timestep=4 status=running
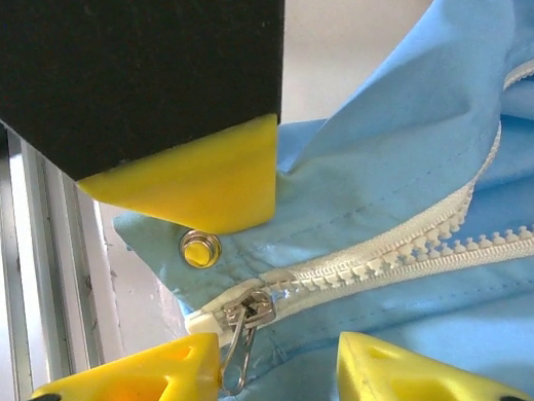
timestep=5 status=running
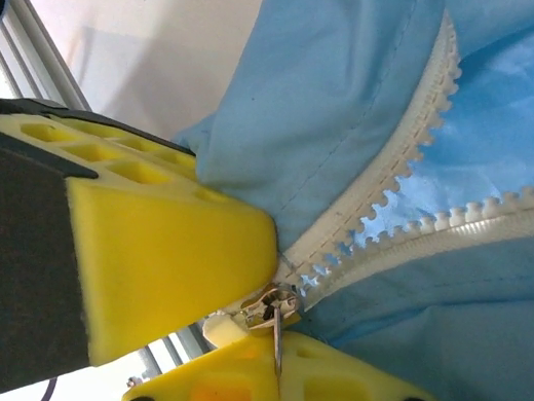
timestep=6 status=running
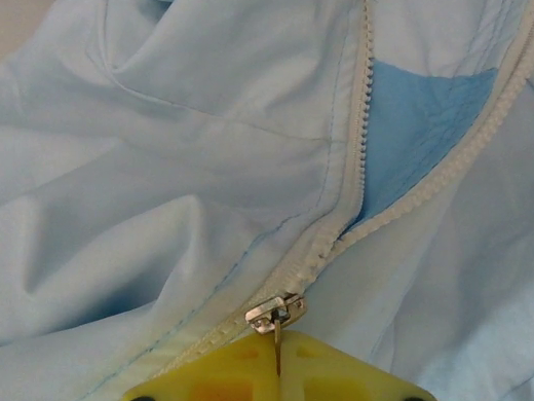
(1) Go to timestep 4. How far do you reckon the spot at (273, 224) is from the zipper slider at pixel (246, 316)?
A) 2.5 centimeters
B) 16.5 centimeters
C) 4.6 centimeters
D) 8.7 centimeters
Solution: A)
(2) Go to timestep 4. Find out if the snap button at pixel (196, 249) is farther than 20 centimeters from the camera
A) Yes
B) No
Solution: B)
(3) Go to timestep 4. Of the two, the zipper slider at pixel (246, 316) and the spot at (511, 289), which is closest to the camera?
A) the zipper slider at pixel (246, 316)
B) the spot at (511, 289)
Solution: A)
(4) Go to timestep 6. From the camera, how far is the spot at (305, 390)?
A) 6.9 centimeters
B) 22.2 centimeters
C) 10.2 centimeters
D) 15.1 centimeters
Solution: A)
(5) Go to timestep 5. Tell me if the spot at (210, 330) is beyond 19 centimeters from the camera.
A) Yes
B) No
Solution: B)
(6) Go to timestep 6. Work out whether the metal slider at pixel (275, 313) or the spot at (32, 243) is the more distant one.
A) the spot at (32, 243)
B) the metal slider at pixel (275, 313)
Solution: A)
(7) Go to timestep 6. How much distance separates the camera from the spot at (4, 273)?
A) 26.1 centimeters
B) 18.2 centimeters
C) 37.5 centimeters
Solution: B)
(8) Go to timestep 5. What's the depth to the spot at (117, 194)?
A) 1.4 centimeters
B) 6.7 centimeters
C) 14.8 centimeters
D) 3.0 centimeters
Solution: B)
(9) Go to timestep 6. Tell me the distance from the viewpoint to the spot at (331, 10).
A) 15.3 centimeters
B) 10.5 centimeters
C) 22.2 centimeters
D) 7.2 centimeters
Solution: C)
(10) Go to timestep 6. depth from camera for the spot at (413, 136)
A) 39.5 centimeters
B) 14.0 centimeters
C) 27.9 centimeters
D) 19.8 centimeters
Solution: D)
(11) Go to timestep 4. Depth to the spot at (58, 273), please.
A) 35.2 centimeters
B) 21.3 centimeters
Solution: B)
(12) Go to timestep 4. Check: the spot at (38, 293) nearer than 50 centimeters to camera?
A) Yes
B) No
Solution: A)
